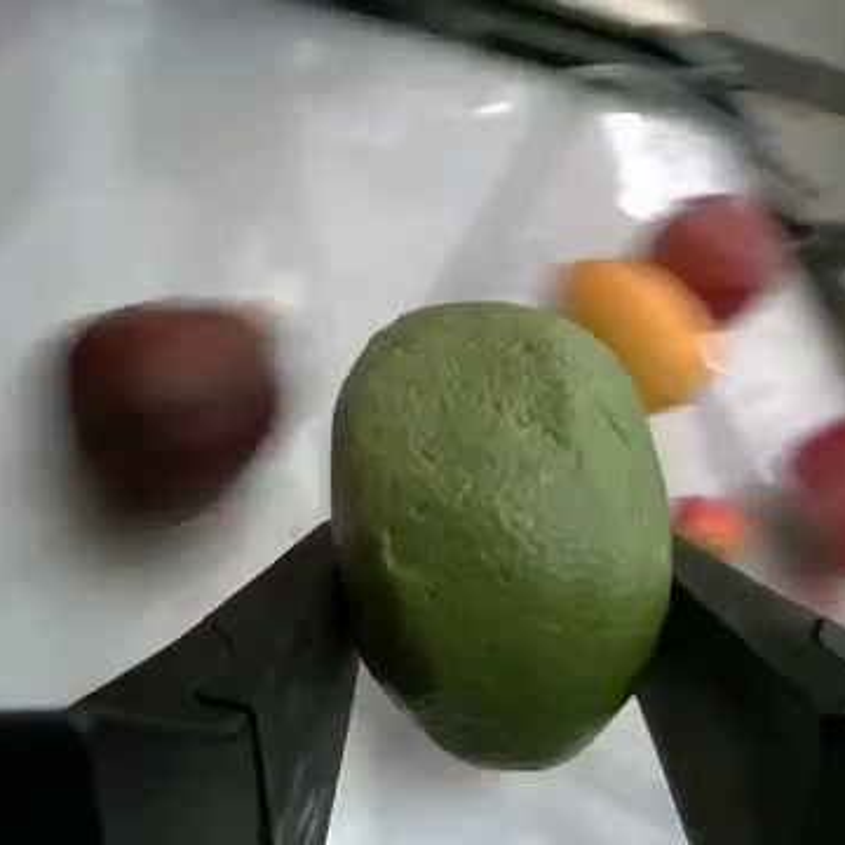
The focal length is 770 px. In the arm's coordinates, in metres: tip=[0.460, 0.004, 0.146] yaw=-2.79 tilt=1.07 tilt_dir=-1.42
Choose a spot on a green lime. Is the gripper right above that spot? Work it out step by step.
Green lime: at (503, 522)
Going straight down, the gripper lands at: (488, 556)
Offset right in the image ≈ -0.012 m
Offset up in the image ≈ -0.014 m (measured parallel to the ground, though from here the point appears above the landing spot)
Image right, in the arm's axes = (cos(yaw), sin(yaw)) = (cos(-2.79), sin(-2.79)) = (-0.939, -0.344)
Image up, in the arm's axes = (-sin(yaw), cos(yaw)) = (0.344, -0.939)
Move = offset right × image right + offset up × image up = -0.012 × (-0.939, -0.344) + (-0.014) × (0.344, -0.939) = (0.006, 0.017) m
New position = tip + move = (0.460, 0.004) + (0.006, 0.017) = (0.466, 0.021) m
Distance to move = √(0.006² + 0.017²) = 0.018 m
Lined up (within 0.02 m)? 0.018 < 0.02, so yes
